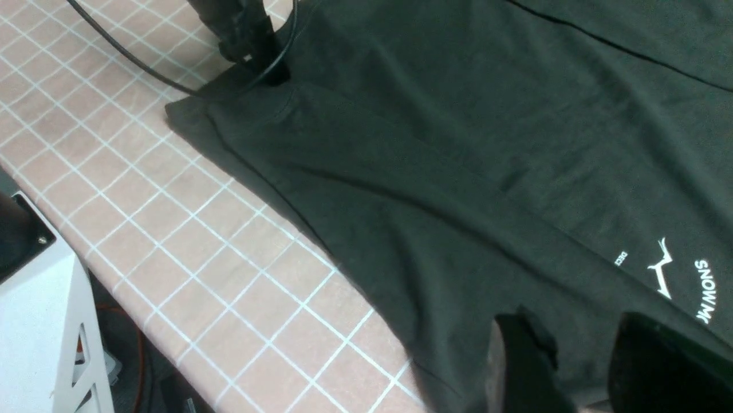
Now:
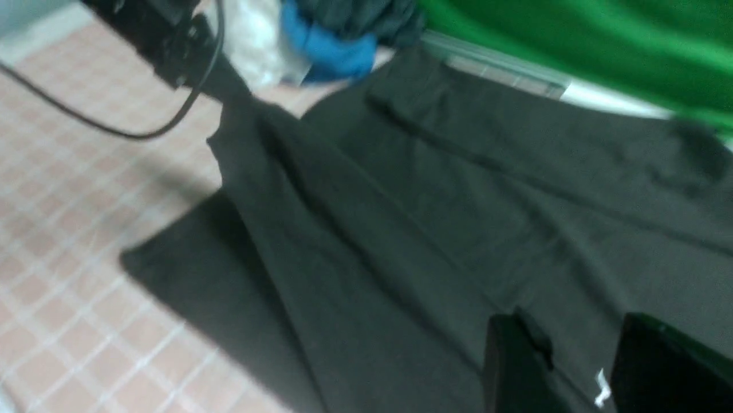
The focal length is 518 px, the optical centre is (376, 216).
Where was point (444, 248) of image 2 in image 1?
[501, 111]
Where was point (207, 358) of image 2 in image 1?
[256, 214]
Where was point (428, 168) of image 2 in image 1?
[487, 24]
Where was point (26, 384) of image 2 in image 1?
[82, 232]
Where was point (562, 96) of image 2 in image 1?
out of view
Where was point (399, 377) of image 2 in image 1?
[448, 237]
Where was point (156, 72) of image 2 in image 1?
moved
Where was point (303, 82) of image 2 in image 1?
out of view
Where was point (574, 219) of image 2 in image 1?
[649, 81]
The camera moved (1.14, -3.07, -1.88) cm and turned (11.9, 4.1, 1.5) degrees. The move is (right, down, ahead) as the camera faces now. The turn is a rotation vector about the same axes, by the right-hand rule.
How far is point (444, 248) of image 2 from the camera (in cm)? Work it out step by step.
Match in image 1: (501, 111)
Lens distortion: small
Corrected for the turn = (501, 111) rotated by (-11.9, -4.1, -1.5) degrees = (459, 218)
Disparity in y = 218 - 248 = -30 px
Pixels from centre = 218 - 216 = 2 px
Depth = (focal length * move down - pixels from centre * move ahead) / disparity = (518 * (-3.07) - 2 * (-1.88)) / (-30) = (-1590.26 - (-3.76)) / (-30) = -1586.5 / (-30) = 52.9 cm
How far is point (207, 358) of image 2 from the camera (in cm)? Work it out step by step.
Match in image 1: (256, 214)
Lens distortion: small
Corrected for the turn = (256, 214) rotated by (-11.9, -4.1, -1.5) degrees = (214, 328)
Disparity in y = 328 - 358 = -30 px
Pixels from centre = 328 - 216 = 112 px
Depth = (focal length * move down - pixels from centre * move ahead) / disparity = (518 * (-3.07) - 112 * (-1.88)) / (-30) = (-1590.26 - (-210.56)) / (-30) = -1379.7 / (-30) = 46.0 cm
